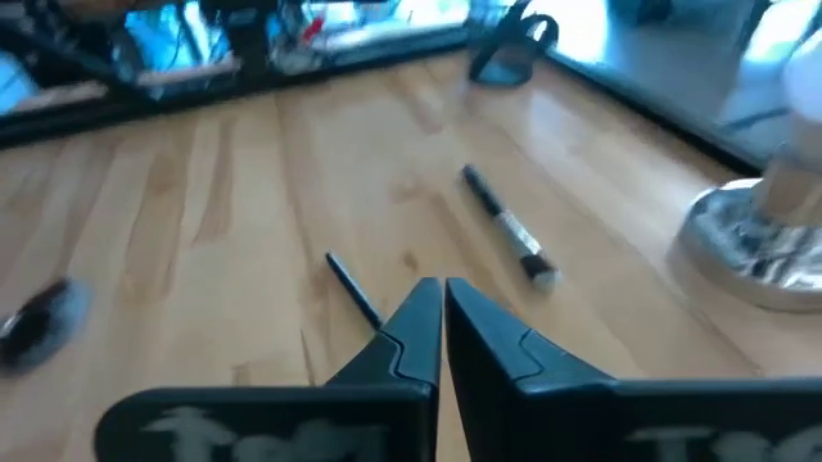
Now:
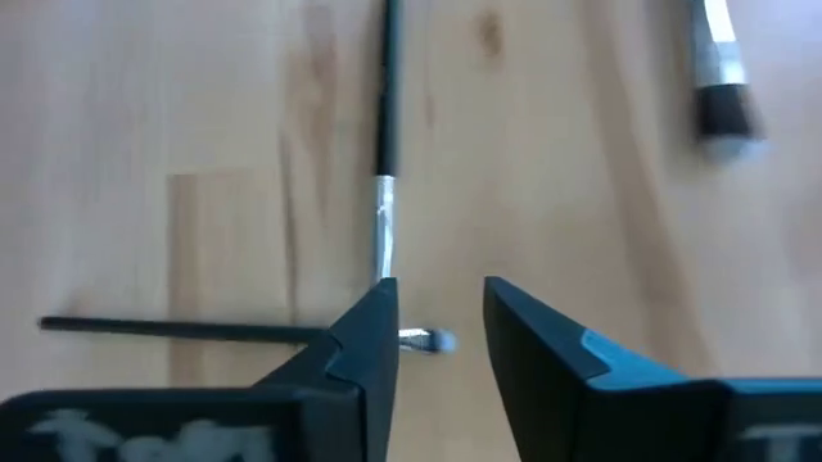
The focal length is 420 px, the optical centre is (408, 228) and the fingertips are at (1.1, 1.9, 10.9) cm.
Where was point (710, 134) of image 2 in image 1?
[534, 274]
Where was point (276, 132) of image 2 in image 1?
[299, 331]
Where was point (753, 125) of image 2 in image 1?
[552, 266]
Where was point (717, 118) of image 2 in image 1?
[533, 266]
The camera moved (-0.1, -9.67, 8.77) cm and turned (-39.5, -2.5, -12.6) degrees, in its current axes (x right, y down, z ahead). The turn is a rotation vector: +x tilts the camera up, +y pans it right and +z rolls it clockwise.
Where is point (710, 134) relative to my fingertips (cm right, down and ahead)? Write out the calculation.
Same point in image 1: (534, 274)
Lens distortion: small
Without the rotation = (534, 274) rotated by (39.5, 2.5, 12.6) degrees = (598, -9)
Disparity in y = -9 - 134 = -143 px
Pixels from centre = -9 - 228 = -237 px
Depth = (focal length · move down - pixels from centre · move ahead) / disparity = (420 · (-9.67) - (-237) · 8.77) / (-143) = (-4061.4 - (-2078.49)) / (-143) = -1982.91 / (-143) = 13.9 cm
Right of the camera ≈ 10.2 cm
Down from the camera ≈ -3.1 cm
Offset = (right, down, depth) - fingertips = (10.2, -3.1, 13.9) - (1.1, 1.9, 10.9) = (9.1, -5.0, 3.0) cm
Between the fingers? no
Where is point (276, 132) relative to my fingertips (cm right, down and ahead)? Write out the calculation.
Same point in image 1: (299, 331)
Lens distortion: small
Without the rotation = (299, 331) rotated by (39.5, 2.5, 12.6) degrees = (323, 0)
Disparity in y = 0 - 132 = -132 px
Pixels from centre = 0 - 228 = -228 px
Depth = (focal length · move down - pixels from centre · move ahead) / disparity = (420 · (-9.67) - (-228) · 8.77) / (-132) = (-4061.4 - (-1999.56)) / (-132) = -2061.84 / (-132) = 15.6 cm
Right of the camera = (x - centre x) · depth / focal length = (276 - 408) · 15.6 / 420 = -4.9 cm
Down from the camera = (y - centre y) · depth / focal length = (132 - 228) · 15.6 / 420 = -3.6 cm
Offset = (right, down, depth) - fingertips = (-4.9, -3.6, 15.6) - (1.1, 1.9, 10.9) = (-6.0, -5.5, 4.7) cm
Between the fingers? no
